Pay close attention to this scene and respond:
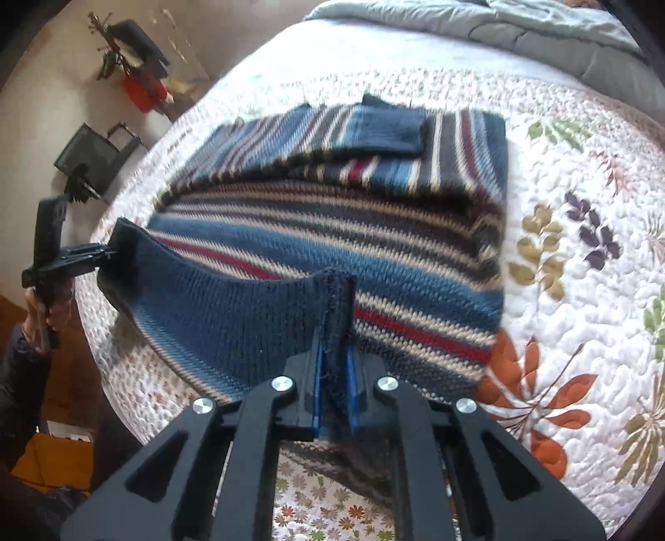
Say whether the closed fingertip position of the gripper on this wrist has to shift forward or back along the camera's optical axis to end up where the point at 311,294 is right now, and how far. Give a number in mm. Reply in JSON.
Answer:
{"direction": "forward", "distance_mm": 21}

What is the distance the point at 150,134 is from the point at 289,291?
96.04 inches

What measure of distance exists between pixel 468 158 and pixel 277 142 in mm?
242

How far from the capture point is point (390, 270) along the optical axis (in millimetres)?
196

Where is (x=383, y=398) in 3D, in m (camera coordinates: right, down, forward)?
(0.016, 0.040, 0.074)

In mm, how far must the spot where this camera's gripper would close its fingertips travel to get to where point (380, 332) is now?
60

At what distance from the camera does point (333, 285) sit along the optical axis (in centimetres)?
14.3

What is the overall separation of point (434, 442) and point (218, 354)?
0.544 feet

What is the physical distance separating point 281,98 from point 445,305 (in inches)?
21.74

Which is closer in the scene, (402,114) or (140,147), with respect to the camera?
(402,114)

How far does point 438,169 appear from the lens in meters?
0.203

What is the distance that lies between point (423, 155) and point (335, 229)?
11.8cm

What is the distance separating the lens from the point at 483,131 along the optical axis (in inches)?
8.14

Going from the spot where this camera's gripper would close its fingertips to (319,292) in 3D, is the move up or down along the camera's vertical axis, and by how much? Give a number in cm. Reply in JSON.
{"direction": "up", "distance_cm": 2.6}

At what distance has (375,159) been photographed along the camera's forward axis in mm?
243

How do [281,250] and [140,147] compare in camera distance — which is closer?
[281,250]

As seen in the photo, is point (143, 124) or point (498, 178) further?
point (143, 124)

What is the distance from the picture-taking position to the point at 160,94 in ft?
4.513

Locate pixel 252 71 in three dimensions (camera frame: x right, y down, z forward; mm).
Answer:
(-307, -756, 696)

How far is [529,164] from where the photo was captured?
7.99 inches

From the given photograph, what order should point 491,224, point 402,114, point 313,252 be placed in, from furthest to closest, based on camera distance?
point 402,114 → point 313,252 → point 491,224

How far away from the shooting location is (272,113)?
1.429 feet

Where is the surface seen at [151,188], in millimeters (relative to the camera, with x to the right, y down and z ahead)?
(-434, -201, 466)

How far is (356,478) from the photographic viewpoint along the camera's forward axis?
118 mm

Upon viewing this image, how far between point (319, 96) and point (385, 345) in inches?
18.58

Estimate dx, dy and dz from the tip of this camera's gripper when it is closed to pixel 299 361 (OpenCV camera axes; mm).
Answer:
(-15, -2, -34)

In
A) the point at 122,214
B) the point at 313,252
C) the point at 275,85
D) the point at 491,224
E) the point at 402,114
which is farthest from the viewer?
the point at 275,85
